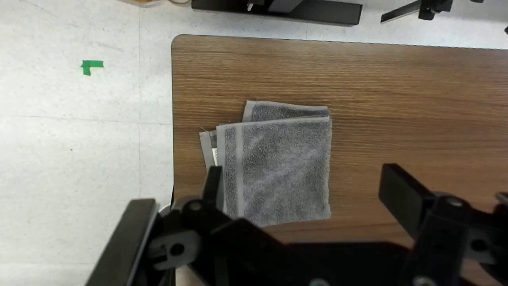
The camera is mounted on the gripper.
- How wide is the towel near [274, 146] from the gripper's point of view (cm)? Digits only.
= 16.0
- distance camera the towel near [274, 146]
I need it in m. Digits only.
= 0.411
